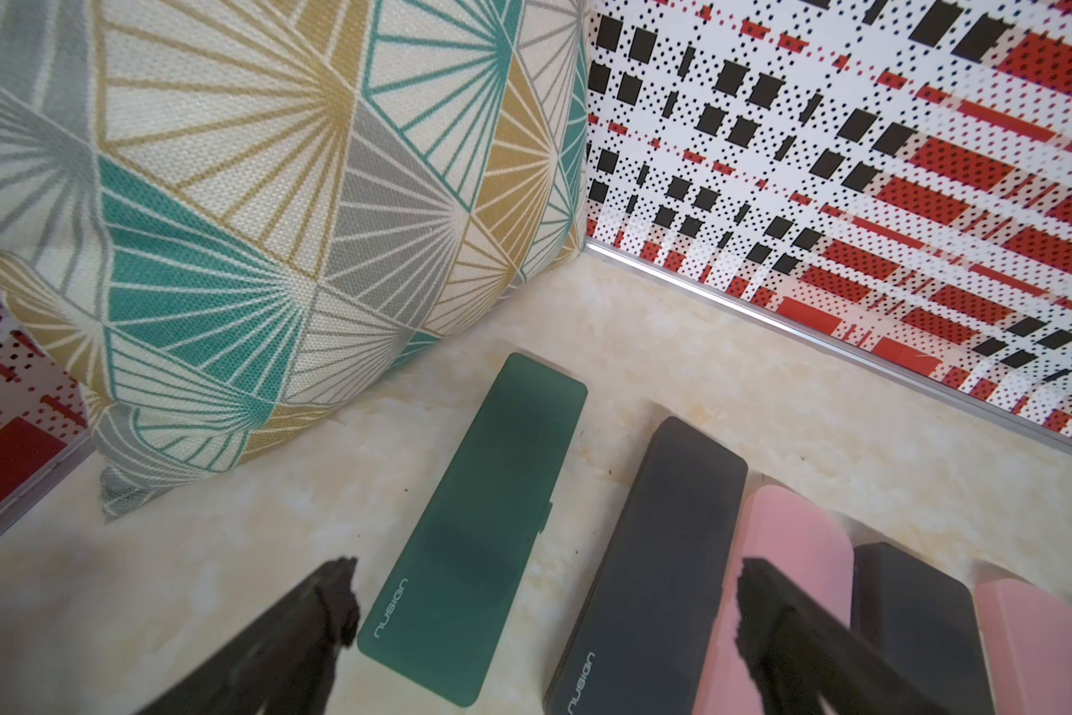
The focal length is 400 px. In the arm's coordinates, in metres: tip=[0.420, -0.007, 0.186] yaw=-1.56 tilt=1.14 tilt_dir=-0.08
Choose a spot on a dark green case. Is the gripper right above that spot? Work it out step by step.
Dark green case: pixel (435, 624)
Where the gripper would land: (487, 640)
Offset right in the image ≈ -0.029 m
Offset up in the image ≈ 0.006 m
Image right, in the arm's axes = (cos(yaw), sin(yaw)) = (cos(-1.56), sin(-1.56)) = (0.011, -1.000)
Image up, in the arm's axes = (-sin(yaw), cos(yaw)) = (1.000, 0.011)
Move = offset right * image right + offset up * image up = -0.029 * (0.011, -1.000) + 0.006 * (1.000, 0.011) = (0.006, 0.029) m
Goal = tip + move = (0.420, -0.007) + (0.006, 0.029) = (0.426, 0.022) m
Distance to move = sqrt(0.006^2 + 0.029^2) = 0.030 m
Lined up (within 0.02 m)? 0.030 >= 0.02, so no
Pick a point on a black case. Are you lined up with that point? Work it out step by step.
Black case: pixel (629, 668)
Where the gripper would land: (487, 640)
Offset right in the image ≈ 0.076 m
Offset up in the image ≈ -0.012 m
Image right, in the arm's axes = (cos(yaw), sin(yaw)) = (cos(-1.56), sin(-1.56)) = (0.011, -1.000)
Image up, in the arm's axes = (-sin(yaw), cos(yaw)) = (1.000, 0.011)
Move = offset right * image right + offset up * image up = 0.076 * (0.011, -1.000) + (-0.012) * (1.000, 0.011) = (-0.011, -0.076) m
Goal = tip + move = (0.420, -0.007) + (-0.011, -0.076) = (0.409, -0.083) m
Distance to move = sqrt((-0.011)^2 + (-0.076)^2) = 0.077 m
Lined up (within 0.02 m)? 0.077 >= 0.02, so no
